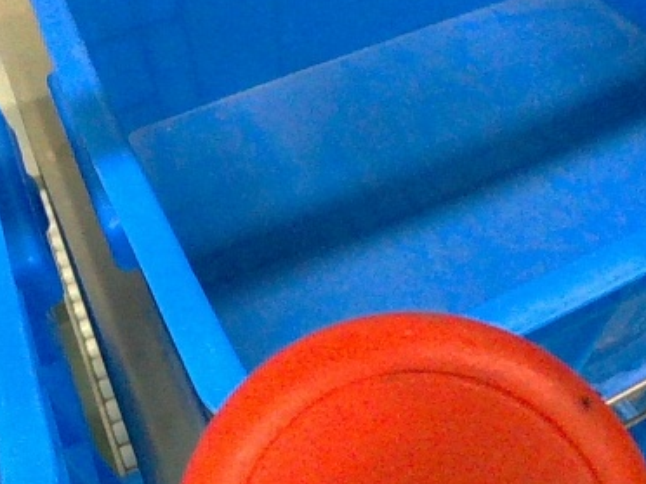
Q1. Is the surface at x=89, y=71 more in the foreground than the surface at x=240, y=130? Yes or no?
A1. Yes.

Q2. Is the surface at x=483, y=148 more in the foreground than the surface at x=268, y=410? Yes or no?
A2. No.

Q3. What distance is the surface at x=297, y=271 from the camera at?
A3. Roughly 42.3 cm.

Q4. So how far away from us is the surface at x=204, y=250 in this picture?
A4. Roughly 43.1 cm.

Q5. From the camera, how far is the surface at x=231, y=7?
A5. Roughly 44.9 cm.

